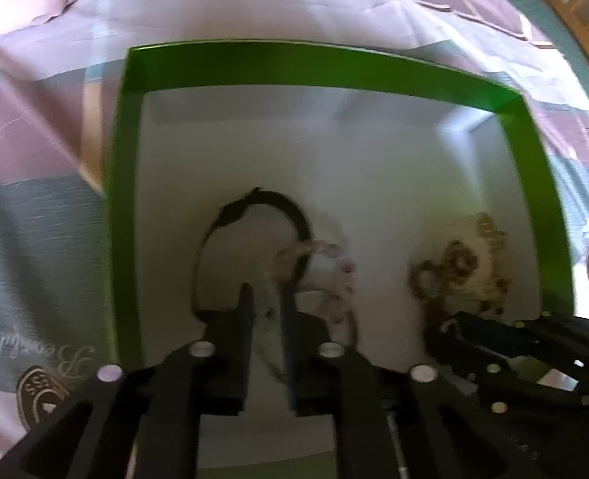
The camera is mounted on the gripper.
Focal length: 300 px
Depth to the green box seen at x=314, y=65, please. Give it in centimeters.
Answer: Approximately 14.0 cm.
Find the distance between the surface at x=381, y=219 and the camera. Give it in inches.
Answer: Approximately 7.7 in.
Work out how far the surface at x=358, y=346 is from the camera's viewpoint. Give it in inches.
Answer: Approximately 6.9 in.
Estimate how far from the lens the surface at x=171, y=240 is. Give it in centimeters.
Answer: Approximately 16.2 cm.
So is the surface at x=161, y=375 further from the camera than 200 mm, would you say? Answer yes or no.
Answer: No.
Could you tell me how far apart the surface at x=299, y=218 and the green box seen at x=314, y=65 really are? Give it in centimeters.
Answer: Approximately 8.8 cm.
